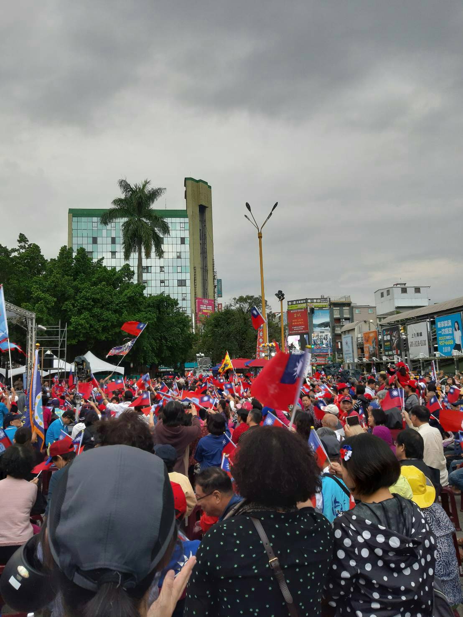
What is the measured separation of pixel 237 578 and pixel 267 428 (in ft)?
1.97

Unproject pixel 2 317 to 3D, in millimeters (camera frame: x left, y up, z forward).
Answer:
(6023, -231, 13094)

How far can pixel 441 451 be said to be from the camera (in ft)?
18.2

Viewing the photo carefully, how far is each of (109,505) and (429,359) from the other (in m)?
44.3

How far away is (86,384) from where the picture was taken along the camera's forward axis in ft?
45.2

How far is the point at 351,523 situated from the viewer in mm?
2170

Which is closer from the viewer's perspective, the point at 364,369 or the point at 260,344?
the point at 260,344

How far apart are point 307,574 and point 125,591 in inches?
33.6

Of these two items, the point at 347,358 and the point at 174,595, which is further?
the point at 347,358

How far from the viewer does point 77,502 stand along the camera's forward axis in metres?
1.31

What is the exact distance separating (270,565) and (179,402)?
4.18 m

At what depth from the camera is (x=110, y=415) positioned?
8492 millimetres

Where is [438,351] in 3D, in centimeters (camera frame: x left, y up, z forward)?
(-1762, -365, 4231)

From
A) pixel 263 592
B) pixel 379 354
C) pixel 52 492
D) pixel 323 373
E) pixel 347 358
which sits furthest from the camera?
pixel 347 358

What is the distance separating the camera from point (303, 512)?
6.52 ft

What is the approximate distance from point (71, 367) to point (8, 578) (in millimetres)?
34363

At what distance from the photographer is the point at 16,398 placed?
43.2 feet

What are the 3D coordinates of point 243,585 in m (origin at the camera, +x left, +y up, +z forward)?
(-0.04, -0.98, 1.77)

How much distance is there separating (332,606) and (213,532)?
0.80 m

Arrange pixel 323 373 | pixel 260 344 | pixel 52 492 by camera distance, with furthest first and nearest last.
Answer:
pixel 323 373
pixel 260 344
pixel 52 492

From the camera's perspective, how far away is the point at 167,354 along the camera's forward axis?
48.2 m

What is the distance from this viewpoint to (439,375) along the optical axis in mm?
22344

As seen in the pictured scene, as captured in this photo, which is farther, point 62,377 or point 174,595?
point 62,377
